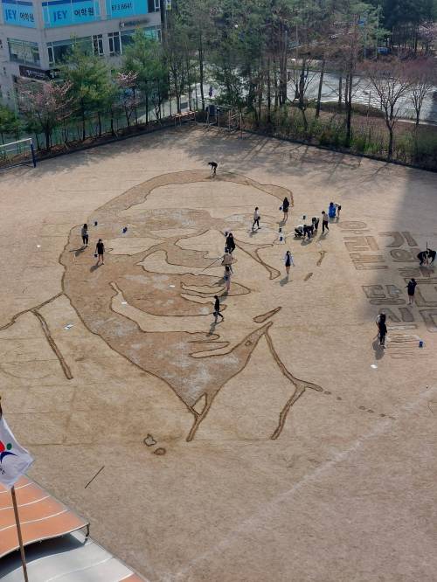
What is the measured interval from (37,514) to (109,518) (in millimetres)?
3502

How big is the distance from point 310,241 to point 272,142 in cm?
2099

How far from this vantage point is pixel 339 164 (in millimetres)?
53562

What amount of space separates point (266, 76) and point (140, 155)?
1479 cm

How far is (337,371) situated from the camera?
2889 cm

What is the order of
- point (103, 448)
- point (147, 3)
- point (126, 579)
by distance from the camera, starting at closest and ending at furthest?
point (126, 579) < point (103, 448) < point (147, 3)

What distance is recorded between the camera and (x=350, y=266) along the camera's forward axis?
37.7 metres

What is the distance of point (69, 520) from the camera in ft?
61.0

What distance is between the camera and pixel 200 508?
22188 mm

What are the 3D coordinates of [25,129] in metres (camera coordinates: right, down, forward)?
(-16.15, -13.52, 56.12)

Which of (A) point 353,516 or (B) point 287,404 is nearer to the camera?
(A) point 353,516

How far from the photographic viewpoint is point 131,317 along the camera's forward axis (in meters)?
33.1

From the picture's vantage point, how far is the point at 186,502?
73.7 feet

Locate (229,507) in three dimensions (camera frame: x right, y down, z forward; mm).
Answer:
(362, 7173, 22203)

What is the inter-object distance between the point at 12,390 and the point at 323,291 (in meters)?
16.4

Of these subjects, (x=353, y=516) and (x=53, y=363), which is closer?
(x=353, y=516)

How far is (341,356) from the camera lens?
1179 inches

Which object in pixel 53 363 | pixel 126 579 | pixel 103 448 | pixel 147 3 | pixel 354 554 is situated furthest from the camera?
pixel 147 3

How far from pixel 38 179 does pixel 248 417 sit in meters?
32.1

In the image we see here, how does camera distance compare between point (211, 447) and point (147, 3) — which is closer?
point (211, 447)

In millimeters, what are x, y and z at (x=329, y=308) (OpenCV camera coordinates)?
(5552, 900, 33625)

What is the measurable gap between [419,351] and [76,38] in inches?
2060

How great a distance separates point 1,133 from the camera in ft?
182
